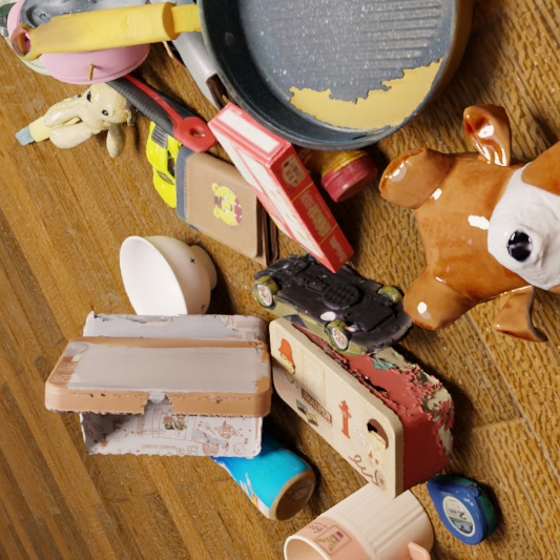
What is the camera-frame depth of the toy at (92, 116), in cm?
99.5
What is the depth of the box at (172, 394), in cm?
86.9
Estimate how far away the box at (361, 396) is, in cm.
79.1
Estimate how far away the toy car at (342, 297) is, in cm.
77.8
